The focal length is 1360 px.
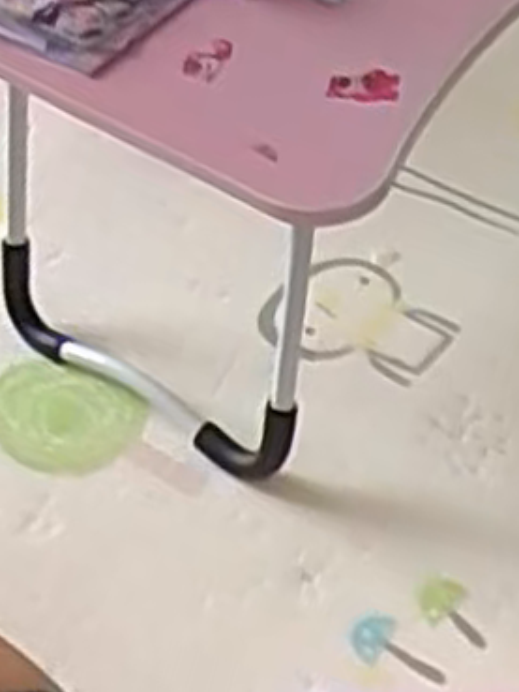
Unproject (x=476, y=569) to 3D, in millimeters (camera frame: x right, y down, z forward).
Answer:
(148, 151, 931)

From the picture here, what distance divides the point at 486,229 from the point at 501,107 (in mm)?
130

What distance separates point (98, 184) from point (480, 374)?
41.7 cm

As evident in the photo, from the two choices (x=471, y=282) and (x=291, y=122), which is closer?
(x=291, y=122)

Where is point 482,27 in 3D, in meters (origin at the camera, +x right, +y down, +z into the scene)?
(0.157, -0.225, 0.941)

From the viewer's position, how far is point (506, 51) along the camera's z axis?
49.42 inches

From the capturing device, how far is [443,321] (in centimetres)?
111.3

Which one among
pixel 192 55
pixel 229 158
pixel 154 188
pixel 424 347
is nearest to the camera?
pixel 229 158

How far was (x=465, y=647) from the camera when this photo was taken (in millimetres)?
894

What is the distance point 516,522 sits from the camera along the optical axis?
0.960 m

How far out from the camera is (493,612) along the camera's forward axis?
2.961ft

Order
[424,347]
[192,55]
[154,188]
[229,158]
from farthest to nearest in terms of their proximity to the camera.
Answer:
[154,188] → [424,347] → [192,55] → [229,158]

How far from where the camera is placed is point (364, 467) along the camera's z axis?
1012 millimetres

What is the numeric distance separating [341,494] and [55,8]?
1.351 ft

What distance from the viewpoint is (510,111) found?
1232 millimetres

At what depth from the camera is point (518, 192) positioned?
47.17 inches

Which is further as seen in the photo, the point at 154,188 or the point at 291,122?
the point at 154,188

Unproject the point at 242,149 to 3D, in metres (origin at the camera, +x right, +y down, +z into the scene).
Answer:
(-0.011, -0.127, 0.873)

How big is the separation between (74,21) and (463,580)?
19.09 inches

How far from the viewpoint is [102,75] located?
950mm

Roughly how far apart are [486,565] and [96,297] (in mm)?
475

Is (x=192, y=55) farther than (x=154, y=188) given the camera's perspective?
No

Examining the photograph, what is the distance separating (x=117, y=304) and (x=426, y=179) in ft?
0.981
